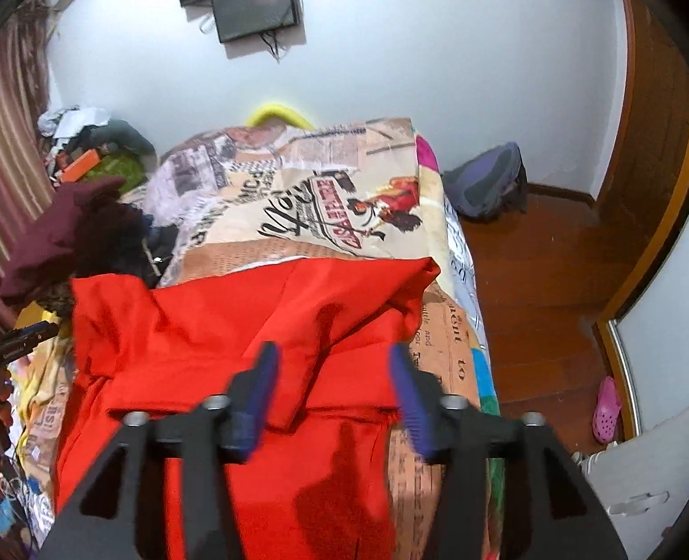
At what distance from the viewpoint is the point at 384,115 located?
1241 mm

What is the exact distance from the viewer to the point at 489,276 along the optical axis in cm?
104.0

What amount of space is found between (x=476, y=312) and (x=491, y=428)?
0.500 metres

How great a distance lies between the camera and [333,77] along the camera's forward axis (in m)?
1.093

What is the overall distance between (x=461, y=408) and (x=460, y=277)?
517mm

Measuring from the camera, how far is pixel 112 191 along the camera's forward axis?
0.309 m

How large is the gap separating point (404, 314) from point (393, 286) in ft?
0.123

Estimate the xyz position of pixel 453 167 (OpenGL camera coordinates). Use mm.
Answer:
(637, 649, -1427)

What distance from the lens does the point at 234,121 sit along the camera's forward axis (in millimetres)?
1257

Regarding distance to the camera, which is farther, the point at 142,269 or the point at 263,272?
the point at 142,269

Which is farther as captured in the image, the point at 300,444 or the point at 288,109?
the point at 288,109

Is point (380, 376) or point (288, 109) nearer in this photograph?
point (380, 376)

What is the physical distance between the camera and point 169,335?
0.250m

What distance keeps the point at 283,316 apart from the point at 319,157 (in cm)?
51.5

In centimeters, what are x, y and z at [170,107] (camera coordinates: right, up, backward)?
(-97.6, 99.3, -113.1)

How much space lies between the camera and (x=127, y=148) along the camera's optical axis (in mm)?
1138

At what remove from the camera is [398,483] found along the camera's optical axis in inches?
7.00

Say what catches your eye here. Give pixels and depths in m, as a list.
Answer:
- bed [340, 199]: 0.562 m
